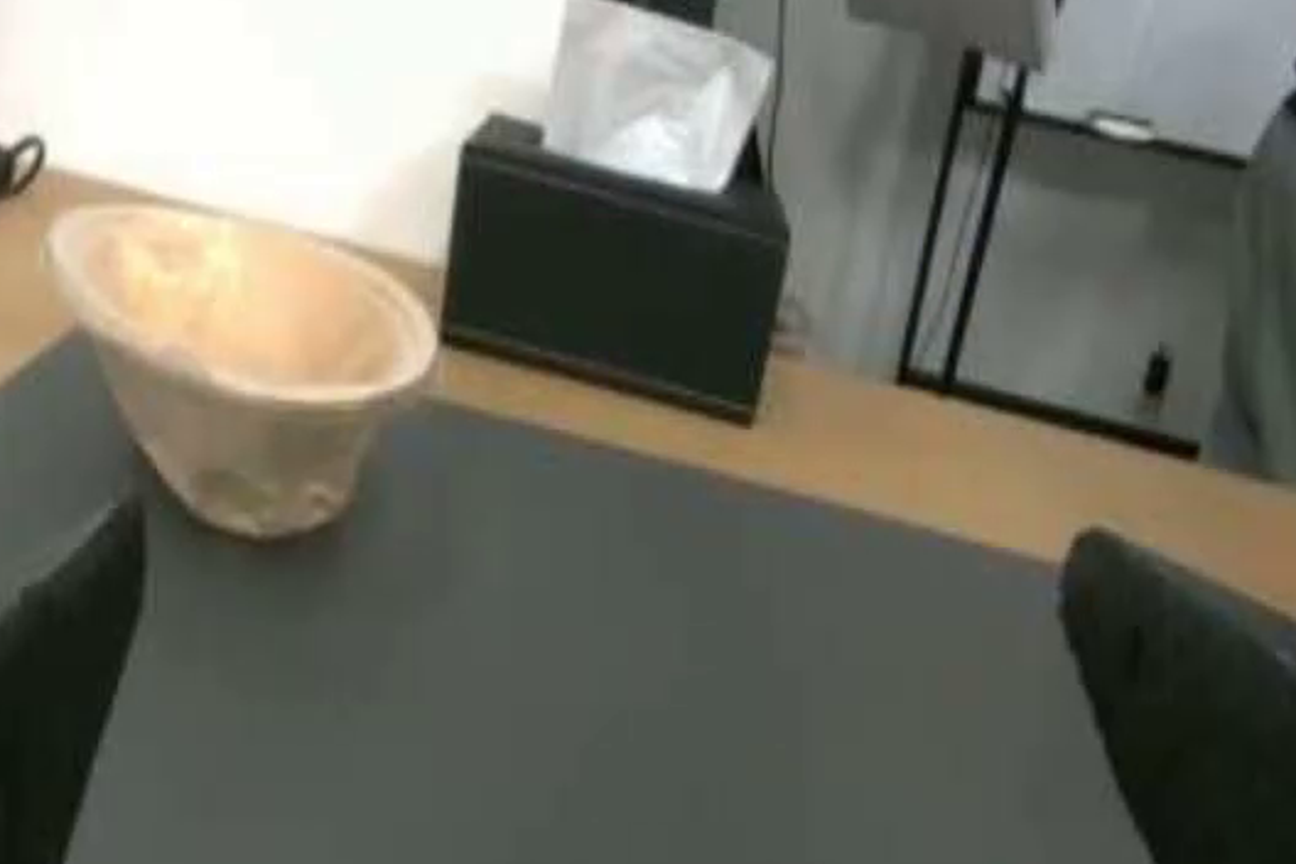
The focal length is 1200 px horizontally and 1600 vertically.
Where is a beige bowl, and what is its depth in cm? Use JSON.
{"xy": [317, 337], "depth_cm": 54.8}
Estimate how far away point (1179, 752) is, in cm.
11.2
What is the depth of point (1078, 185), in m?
2.897
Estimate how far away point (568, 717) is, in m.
0.421
